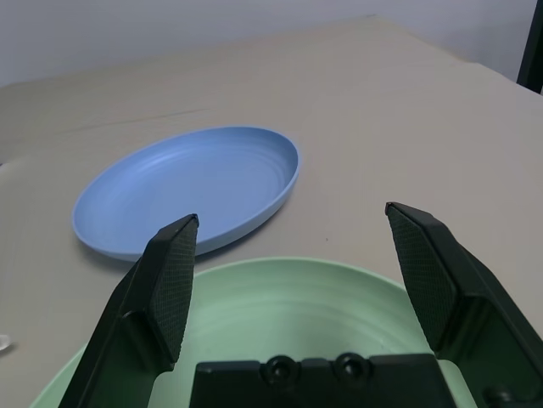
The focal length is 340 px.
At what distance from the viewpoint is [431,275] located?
9.1 cm

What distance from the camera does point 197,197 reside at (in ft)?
0.945

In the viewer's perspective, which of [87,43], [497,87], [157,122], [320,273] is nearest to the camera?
[320,273]

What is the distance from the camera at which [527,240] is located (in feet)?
0.655

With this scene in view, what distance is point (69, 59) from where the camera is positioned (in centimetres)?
86.4

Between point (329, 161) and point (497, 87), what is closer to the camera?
point (329, 161)

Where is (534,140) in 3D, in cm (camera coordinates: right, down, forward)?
(23.3, -5.5, 28.6)

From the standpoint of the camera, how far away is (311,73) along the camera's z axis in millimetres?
565

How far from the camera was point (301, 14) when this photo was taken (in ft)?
2.793

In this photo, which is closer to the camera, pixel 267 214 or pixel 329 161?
pixel 267 214

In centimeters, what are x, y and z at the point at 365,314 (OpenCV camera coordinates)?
(5.2, 5.9, 17.7)

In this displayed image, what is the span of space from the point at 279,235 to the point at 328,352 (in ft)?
0.306

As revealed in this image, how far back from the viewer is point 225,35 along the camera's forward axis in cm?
86.4

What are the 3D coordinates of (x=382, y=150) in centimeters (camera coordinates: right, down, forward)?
(10.9, -5.1, 31.5)

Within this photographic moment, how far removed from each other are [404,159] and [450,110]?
0.120 m

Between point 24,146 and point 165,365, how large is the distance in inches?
21.50

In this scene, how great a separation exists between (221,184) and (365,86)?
294 mm

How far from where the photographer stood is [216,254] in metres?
0.231

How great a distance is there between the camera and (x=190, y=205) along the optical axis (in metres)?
0.280

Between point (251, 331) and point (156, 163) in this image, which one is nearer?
point (251, 331)

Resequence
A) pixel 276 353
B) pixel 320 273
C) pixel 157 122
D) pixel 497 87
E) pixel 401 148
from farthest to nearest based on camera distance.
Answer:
1. pixel 157 122
2. pixel 497 87
3. pixel 401 148
4. pixel 320 273
5. pixel 276 353

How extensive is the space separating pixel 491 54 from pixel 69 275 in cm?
118.7

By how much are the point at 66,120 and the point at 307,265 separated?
56.3cm
